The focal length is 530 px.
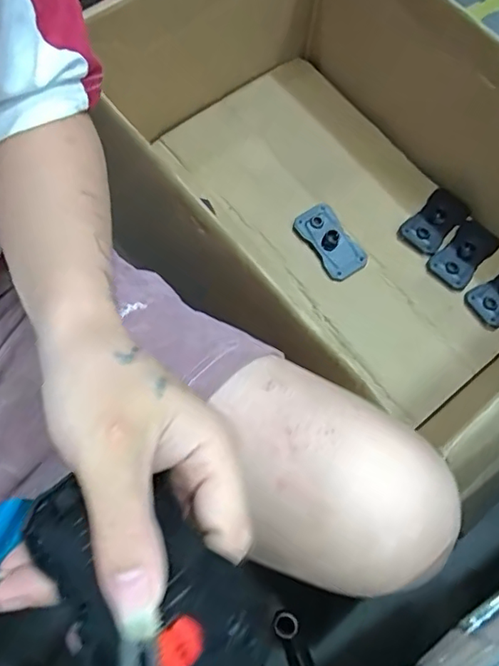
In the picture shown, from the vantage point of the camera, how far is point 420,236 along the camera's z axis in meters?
0.753

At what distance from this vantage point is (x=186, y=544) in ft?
0.629

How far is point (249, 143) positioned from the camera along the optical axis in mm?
817

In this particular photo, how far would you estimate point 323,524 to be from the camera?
26.9 cm

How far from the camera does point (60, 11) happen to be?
319mm

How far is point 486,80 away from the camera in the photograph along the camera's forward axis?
2.098 ft

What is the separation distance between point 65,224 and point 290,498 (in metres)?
0.184

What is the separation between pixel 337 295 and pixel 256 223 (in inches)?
6.25

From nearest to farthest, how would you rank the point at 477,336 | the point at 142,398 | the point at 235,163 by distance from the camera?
the point at 142,398 < the point at 477,336 < the point at 235,163

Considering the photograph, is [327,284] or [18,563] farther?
[327,284]

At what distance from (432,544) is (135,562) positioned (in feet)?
0.568

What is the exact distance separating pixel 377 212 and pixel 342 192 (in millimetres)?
59

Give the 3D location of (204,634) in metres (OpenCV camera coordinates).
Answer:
(-0.014, 0.097, 0.172)

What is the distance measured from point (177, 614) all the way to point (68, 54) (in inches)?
11.89

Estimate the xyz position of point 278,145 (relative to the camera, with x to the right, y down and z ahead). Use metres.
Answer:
(0.045, -0.289, 0.809)

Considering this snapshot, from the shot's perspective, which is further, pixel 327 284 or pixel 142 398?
pixel 327 284

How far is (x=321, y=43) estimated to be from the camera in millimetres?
821

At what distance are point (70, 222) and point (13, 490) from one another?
24.7cm

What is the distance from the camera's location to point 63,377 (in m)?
0.208

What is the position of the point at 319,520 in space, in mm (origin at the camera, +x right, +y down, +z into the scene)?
(35, 95, 270)

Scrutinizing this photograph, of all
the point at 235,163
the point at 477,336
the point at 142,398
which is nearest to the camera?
the point at 142,398

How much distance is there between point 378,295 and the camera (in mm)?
726

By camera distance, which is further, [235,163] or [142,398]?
[235,163]
